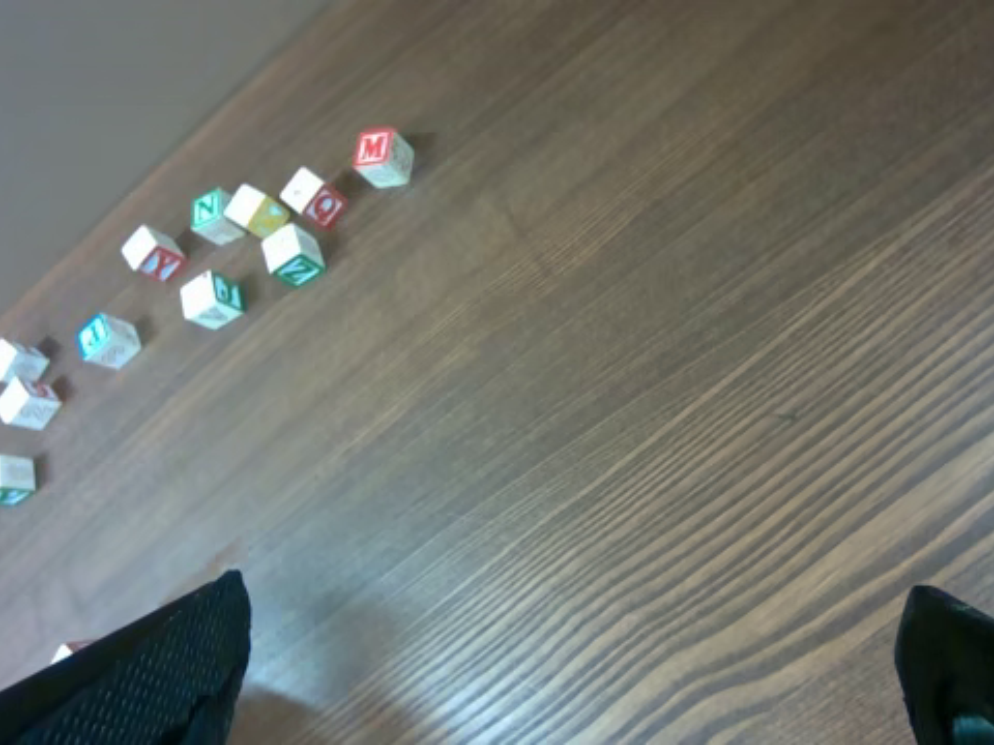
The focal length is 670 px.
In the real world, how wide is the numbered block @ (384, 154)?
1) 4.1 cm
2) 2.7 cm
1
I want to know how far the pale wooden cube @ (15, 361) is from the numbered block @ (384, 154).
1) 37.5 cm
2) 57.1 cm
1
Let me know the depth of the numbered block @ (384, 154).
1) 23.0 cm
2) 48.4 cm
2
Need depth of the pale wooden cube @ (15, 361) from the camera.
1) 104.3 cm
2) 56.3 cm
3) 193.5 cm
2
